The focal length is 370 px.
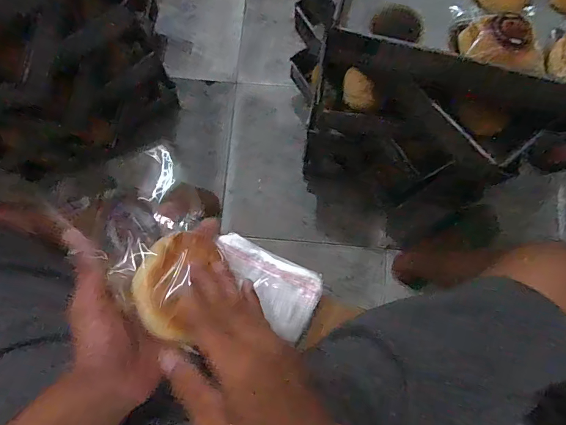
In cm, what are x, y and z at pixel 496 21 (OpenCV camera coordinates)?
(27.5, -24.4, 51.5)

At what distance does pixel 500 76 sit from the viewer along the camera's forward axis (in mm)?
566

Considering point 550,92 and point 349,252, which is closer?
point 550,92

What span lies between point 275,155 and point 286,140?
45mm

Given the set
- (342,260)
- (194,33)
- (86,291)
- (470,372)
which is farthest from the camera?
(194,33)

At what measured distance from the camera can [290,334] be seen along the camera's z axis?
1.529ft

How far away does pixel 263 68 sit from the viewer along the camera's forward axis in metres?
1.030

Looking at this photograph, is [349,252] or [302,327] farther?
[349,252]

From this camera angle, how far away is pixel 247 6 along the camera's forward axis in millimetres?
1064

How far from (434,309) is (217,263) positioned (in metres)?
0.258

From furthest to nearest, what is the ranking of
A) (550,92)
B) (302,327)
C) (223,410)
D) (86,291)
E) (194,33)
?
(194,33) > (550,92) > (302,327) > (86,291) > (223,410)

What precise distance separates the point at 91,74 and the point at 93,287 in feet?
1.996

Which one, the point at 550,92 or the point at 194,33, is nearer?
the point at 550,92

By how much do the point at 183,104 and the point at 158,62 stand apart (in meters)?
0.115

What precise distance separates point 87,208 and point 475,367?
1.324 ft

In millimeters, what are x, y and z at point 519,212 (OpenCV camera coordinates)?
(615, 5, 1008)

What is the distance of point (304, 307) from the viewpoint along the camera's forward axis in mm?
472

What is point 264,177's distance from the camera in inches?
37.16

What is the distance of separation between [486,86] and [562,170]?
53.5cm

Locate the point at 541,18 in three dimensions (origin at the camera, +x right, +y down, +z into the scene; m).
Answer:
(0.368, -0.275, 0.574)

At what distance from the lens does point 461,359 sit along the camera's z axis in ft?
1.303

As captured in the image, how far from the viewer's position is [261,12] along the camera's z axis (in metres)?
1.069

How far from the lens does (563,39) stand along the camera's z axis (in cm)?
53.4
